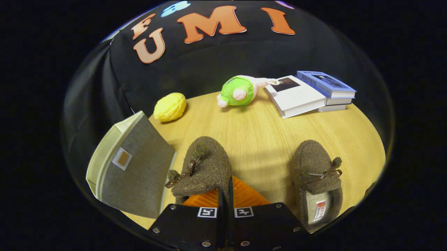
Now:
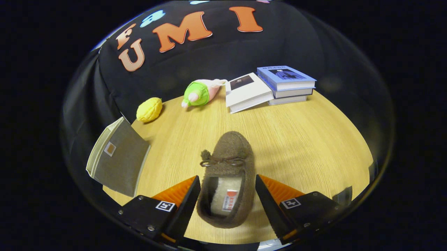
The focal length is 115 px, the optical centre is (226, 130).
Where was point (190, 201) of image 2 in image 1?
on the gripper
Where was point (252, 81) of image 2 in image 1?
[297, 84]
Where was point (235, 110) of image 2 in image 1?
[289, 114]
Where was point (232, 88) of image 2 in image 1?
[276, 90]
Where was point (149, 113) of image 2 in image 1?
[172, 110]
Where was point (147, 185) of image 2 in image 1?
hidden
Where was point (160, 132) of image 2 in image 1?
[190, 135]
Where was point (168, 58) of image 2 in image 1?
[193, 50]
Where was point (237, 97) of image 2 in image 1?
[291, 99]
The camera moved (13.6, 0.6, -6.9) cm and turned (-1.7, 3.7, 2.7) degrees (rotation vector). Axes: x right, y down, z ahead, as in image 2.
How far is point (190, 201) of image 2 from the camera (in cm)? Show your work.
Same point in image 1: it moves with the camera, so can't triangulate
Depth ≈ 9.0 cm
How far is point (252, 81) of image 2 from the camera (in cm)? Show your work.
Same point in image 1: (297, 84)
Lens distortion: too large to triangulate
Depth ≈ 43.7 cm
